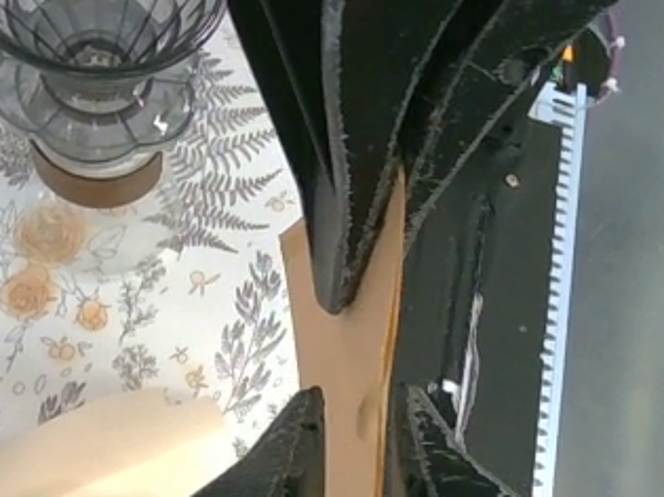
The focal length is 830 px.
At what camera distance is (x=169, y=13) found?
372mm

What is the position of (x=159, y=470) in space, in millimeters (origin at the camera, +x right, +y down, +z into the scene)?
(-94, 122, 448)

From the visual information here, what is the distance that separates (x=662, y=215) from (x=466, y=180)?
154 millimetres

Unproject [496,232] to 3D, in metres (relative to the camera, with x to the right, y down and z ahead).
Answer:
(0.113, -0.010, 0.565)

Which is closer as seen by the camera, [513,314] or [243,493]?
[243,493]

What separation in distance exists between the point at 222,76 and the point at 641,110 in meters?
0.33

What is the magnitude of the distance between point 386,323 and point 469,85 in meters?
0.05

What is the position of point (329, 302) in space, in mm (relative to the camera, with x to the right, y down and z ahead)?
(0, 12, 186)

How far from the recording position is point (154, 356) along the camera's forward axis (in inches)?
18.95

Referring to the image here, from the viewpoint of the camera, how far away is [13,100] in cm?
37.6

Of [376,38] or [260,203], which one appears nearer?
[376,38]

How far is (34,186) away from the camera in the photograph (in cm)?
51.1

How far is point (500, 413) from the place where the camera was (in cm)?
50.8

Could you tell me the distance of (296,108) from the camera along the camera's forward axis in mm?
185

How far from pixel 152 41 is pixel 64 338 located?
189mm

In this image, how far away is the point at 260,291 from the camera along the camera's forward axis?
0.51m

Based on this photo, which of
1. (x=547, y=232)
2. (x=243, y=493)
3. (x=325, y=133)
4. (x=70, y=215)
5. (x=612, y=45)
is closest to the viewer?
(x=243, y=493)

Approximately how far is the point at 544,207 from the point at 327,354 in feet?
1.34

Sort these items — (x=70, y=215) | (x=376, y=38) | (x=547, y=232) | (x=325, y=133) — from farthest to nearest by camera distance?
(x=547, y=232)
(x=70, y=215)
(x=325, y=133)
(x=376, y=38)

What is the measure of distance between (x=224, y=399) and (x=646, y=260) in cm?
31.5

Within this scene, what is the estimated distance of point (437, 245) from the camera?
551 millimetres

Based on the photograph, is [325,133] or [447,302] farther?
[447,302]

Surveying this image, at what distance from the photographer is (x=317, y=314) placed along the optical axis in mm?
216
